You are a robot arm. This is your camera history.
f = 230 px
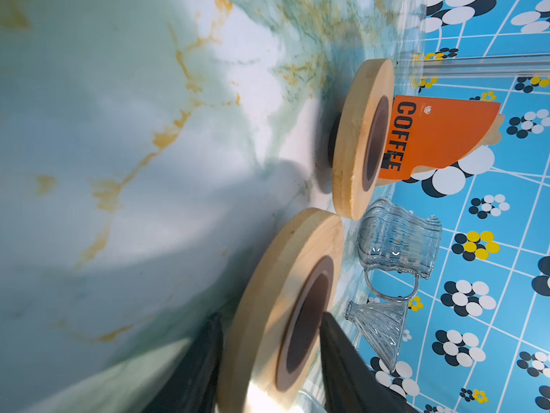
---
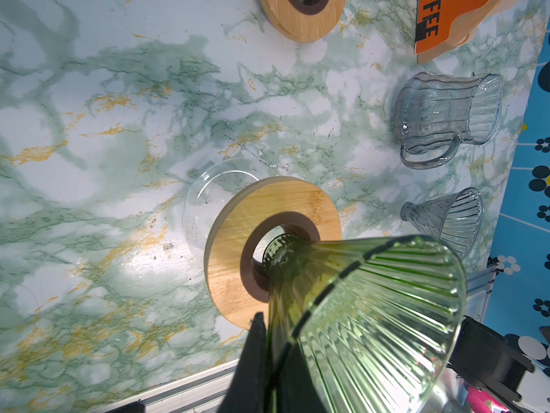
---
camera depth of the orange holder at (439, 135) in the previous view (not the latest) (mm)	303
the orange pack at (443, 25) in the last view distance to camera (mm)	292
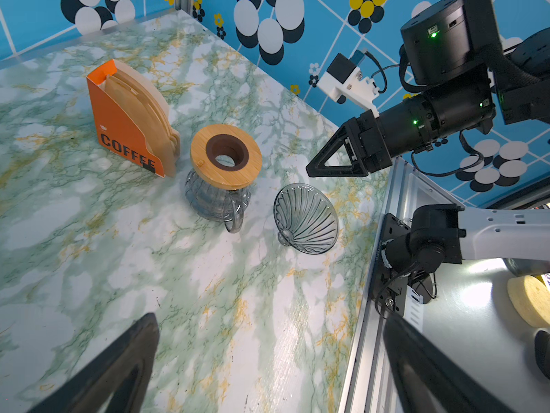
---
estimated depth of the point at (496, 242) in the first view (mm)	648
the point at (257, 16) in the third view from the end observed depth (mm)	75
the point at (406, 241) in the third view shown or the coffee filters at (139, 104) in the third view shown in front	coffee filters at (139, 104) in the third view shown
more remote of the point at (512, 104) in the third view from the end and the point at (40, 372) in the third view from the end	point at (512, 104) in the third view from the end
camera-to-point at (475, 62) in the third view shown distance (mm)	214
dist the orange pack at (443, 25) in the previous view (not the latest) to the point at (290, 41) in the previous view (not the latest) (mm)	214
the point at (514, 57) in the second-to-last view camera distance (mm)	455
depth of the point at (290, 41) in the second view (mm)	243
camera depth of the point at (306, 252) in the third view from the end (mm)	95
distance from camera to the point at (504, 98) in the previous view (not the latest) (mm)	473
